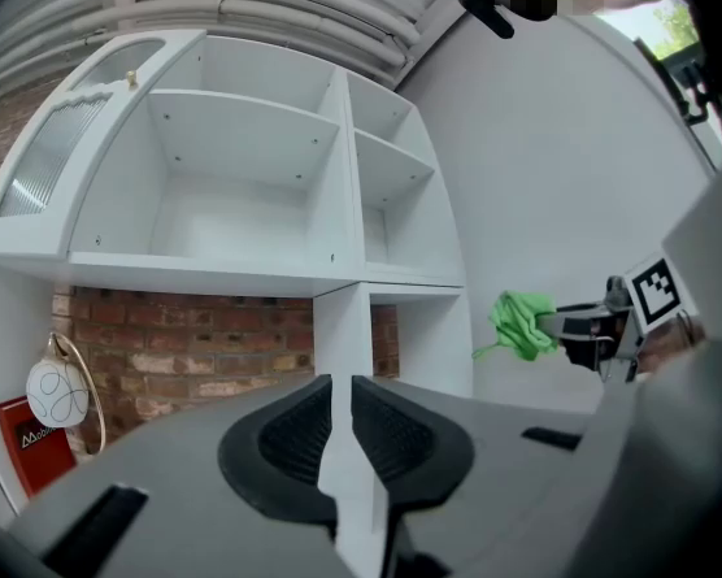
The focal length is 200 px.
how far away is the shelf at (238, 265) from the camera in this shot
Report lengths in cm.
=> 20.4 centimeters
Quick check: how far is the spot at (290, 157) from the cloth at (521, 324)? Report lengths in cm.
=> 55.3 centimeters
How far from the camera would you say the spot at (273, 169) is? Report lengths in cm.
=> 42.4 centimeters
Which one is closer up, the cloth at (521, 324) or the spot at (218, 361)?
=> the cloth at (521, 324)
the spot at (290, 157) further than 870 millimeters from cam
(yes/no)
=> no
